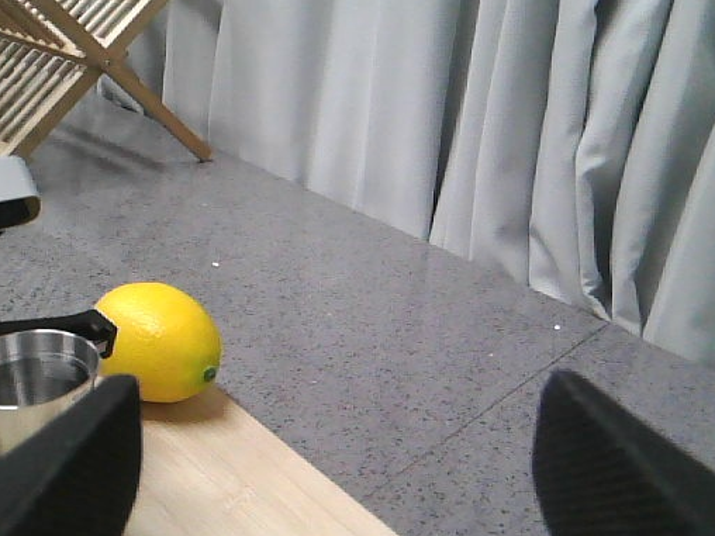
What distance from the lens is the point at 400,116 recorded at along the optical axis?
0.703m

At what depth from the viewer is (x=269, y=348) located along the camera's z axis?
1.667 ft

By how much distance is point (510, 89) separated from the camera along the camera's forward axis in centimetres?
60.2

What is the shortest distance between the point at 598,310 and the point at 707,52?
0.745 ft

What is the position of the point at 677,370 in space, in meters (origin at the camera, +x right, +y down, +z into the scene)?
(0.252, 0.080, 0.553)

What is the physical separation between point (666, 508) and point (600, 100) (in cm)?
51.7

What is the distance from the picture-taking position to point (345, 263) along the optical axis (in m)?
0.651

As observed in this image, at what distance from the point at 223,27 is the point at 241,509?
650 millimetres

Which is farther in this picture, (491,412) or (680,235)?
(680,235)

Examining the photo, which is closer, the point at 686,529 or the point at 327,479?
the point at 686,529

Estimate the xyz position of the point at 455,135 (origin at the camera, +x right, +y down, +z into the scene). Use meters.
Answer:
(0.098, -0.133, 0.687)

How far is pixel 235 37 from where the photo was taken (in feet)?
2.709

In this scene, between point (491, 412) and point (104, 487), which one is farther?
point (491, 412)

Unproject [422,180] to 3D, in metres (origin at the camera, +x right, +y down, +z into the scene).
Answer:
(0.068, -0.091, 0.712)

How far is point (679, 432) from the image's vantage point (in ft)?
1.578

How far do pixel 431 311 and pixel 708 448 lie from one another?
0.733ft

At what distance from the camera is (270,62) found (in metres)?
0.804

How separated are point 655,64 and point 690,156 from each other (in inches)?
3.01

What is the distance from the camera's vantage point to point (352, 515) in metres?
0.351

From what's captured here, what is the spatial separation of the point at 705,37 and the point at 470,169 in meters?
0.229

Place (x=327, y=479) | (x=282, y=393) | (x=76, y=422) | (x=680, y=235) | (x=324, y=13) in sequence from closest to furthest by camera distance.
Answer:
(x=76, y=422) → (x=327, y=479) → (x=282, y=393) → (x=680, y=235) → (x=324, y=13)

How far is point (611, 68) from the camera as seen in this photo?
532mm

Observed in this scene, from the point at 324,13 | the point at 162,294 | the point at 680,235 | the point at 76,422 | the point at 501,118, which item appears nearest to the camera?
the point at 76,422
